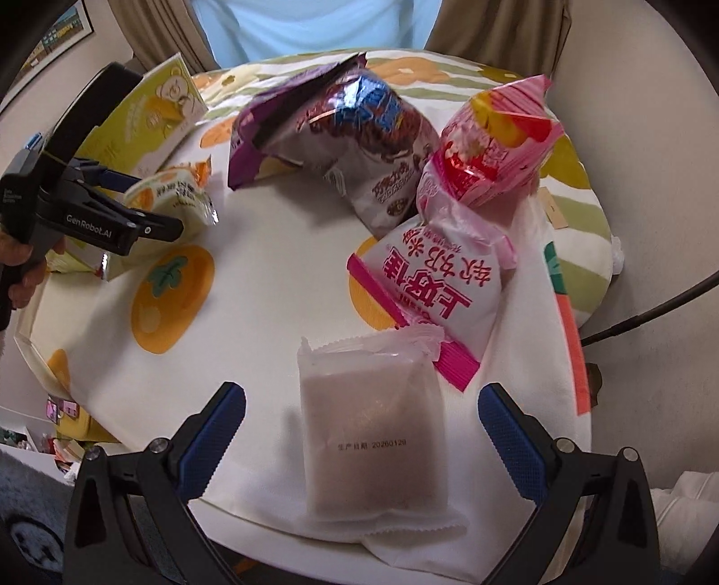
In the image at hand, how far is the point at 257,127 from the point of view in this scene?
0.129 m

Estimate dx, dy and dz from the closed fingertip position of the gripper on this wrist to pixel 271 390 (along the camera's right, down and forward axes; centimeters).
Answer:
(-5.1, 1.3, 1.9)

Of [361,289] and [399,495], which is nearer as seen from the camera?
[399,495]

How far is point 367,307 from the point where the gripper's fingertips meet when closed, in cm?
5.0

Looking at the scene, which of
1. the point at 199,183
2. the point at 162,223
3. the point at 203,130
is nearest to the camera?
the point at 162,223

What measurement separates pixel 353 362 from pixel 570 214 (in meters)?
0.490

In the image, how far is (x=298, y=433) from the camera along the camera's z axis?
13.7 centimetres

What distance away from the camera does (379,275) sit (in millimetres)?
158

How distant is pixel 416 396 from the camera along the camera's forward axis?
114 mm

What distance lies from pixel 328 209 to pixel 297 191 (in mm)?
36

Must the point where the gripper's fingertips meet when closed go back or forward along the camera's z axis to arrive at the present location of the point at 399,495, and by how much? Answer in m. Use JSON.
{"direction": "back", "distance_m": 0.034}

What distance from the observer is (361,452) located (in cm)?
10.5

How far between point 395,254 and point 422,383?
0.227 feet

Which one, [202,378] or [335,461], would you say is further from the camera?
[202,378]

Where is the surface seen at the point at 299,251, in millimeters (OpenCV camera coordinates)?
(-41, -36, 185)

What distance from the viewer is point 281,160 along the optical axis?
19.3 centimetres

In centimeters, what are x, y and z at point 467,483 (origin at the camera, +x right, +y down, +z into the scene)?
(5.5, 9.0, 11.0)

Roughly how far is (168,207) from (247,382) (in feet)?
0.463

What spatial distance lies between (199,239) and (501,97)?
0.251 meters

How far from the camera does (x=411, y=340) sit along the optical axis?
0.418ft

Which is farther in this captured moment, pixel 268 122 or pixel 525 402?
pixel 268 122

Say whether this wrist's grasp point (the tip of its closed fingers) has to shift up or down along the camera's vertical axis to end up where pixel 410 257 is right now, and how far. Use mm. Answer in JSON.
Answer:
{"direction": "up", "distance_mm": 61}

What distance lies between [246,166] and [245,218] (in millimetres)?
48

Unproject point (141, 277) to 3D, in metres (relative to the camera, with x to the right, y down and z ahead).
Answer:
(-0.196, -0.024, 0.191)

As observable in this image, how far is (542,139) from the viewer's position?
0.101 metres

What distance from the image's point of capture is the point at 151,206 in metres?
0.157

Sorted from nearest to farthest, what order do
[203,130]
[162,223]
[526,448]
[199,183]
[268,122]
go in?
[526,448] < [268,122] < [162,223] < [199,183] < [203,130]
